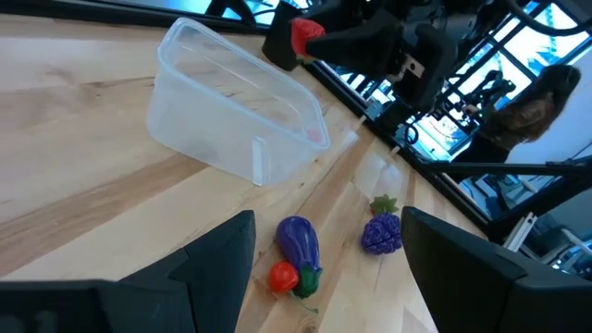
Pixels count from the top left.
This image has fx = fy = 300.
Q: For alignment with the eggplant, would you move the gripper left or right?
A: Going by the photo, left.
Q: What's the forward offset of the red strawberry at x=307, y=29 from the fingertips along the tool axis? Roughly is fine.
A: Still 0.18 meters.
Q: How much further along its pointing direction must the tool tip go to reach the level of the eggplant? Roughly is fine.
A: Roughly 0.14 meters ahead of the tips.
